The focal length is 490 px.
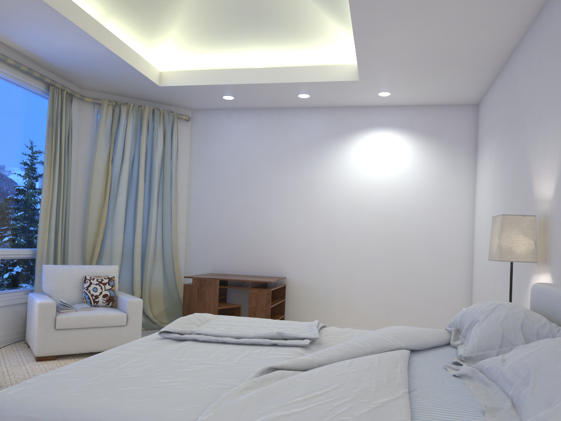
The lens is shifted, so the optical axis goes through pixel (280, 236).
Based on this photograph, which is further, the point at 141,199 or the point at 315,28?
the point at 141,199

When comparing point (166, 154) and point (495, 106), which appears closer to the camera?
point (495, 106)

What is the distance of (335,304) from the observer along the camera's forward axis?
530 centimetres

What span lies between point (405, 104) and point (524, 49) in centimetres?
181

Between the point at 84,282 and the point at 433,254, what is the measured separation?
11.2 feet

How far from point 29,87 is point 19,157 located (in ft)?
2.08

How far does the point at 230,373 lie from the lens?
5.18ft

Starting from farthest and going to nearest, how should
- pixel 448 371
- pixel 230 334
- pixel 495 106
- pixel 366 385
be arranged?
pixel 495 106
pixel 230 334
pixel 448 371
pixel 366 385

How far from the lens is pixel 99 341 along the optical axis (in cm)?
388

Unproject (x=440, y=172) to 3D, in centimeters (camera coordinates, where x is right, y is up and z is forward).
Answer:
(169, 68, 511)

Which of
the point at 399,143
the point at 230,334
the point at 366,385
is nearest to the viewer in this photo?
the point at 366,385

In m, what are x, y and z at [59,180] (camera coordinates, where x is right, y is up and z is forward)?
(-2.13, 0.54, 4.67)

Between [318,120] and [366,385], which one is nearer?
[366,385]

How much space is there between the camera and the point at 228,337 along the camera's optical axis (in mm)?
2033

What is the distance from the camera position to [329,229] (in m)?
5.33

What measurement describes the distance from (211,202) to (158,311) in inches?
53.8

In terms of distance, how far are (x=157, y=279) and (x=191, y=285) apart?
75cm

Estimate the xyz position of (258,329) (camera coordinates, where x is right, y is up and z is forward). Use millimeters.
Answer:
(-102, -435, 2279)

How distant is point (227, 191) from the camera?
558cm

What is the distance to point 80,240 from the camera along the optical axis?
5.07 meters

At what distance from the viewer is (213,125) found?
222 inches

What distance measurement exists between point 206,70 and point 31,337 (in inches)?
114

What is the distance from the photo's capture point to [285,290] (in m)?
5.38
